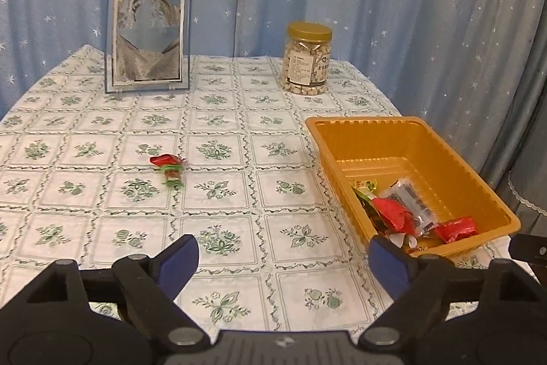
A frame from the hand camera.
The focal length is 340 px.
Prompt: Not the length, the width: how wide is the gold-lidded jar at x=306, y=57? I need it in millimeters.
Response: 94 millimeters.

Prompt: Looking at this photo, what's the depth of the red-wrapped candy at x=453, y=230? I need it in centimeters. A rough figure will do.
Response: 37 centimeters.

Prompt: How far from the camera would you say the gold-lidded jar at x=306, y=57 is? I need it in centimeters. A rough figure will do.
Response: 66 centimeters.

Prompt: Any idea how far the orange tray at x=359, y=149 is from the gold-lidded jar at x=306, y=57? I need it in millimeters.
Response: 244 millimeters.

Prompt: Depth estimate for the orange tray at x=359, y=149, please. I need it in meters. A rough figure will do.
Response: 0.52 meters.

